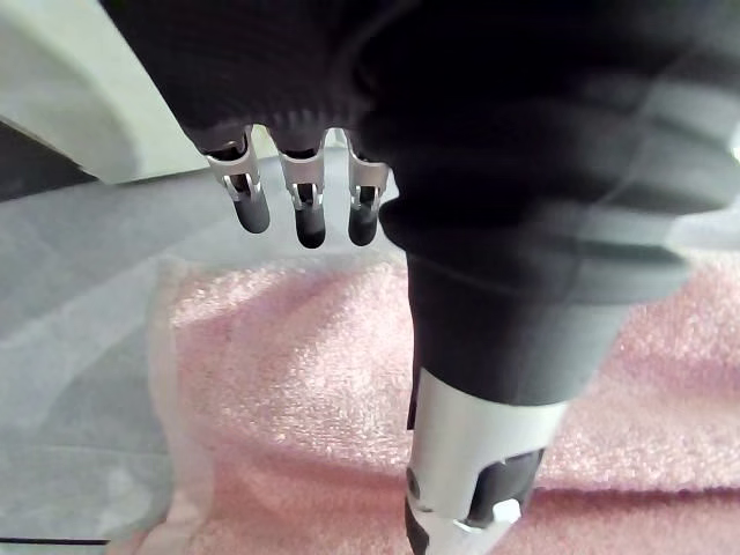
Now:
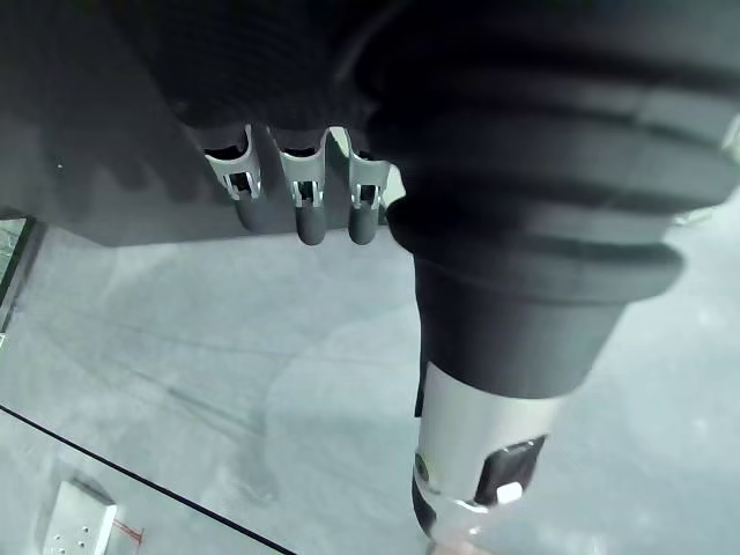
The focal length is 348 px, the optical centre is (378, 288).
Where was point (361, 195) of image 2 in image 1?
on the gripper
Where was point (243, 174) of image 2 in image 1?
on the gripper
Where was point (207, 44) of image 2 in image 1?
on the gripper
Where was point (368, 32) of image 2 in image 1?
on the gripper
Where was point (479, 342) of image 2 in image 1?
on the gripper
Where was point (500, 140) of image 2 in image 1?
on the gripper
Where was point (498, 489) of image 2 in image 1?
on the gripper
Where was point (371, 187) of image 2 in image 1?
on the gripper
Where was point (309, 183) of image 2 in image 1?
on the gripper
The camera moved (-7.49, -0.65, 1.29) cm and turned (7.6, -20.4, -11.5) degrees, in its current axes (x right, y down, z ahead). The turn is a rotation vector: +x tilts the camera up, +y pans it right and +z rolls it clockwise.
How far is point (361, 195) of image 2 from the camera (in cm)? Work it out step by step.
Match in image 1: it moves with the camera, so can't triangulate
Depth by eye: about 14.8 cm
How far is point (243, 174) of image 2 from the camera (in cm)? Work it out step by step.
Match in image 1: it moves with the camera, so can't triangulate
Depth by eye: about 13.8 cm
